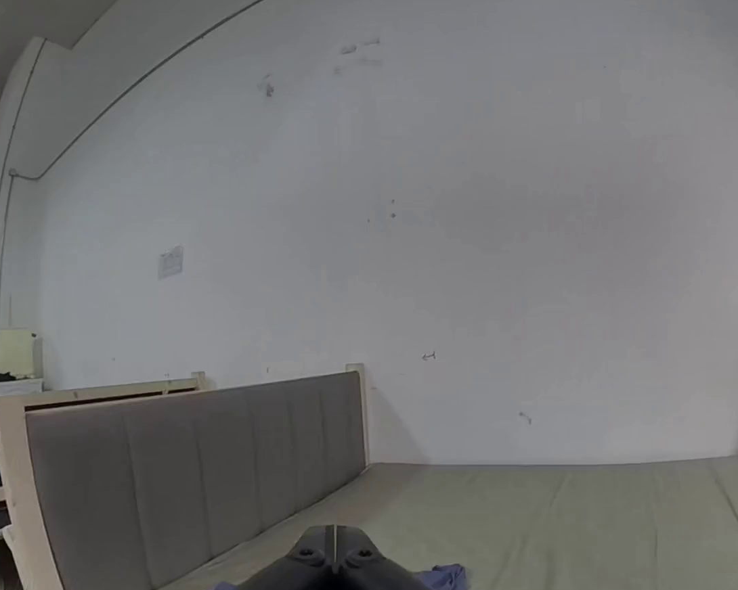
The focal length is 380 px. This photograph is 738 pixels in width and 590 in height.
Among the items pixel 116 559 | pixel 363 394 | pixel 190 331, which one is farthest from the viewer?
pixel 190 331

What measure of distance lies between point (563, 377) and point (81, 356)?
9.901ft

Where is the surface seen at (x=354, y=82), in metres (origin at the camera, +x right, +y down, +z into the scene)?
(-0.049, -0.989, 1.626)

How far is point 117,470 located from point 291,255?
4.070ft

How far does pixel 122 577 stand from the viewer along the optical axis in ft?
1.380

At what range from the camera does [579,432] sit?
1.114 m

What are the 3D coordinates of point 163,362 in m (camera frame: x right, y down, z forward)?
(-1.131, 0.345, 1.893)

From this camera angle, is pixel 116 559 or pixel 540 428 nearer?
pixel 116 559

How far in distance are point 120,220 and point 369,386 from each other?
2.042 metres

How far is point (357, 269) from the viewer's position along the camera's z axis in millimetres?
1507

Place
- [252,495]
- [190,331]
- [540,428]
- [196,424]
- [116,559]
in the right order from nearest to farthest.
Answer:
1. [116,559]
2. [196,424]
3. [252,495]
4. [540,428]
5. [190,331]

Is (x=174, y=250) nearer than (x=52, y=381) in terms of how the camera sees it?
Yes

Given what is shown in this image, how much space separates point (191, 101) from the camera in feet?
6.808

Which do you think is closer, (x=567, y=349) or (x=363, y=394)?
(x=567, y=349)

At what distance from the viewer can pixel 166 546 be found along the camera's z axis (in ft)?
1.707

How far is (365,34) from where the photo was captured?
5.379ft

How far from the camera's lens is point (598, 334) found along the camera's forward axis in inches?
44.89

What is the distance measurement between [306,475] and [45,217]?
3.799m

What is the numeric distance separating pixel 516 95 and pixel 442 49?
0.402 meters

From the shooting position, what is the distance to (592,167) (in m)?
1.209

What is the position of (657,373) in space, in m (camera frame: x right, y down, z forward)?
(0.967, 0.214, 1.040)

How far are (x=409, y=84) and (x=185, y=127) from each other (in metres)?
1.380

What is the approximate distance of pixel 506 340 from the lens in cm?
126.1
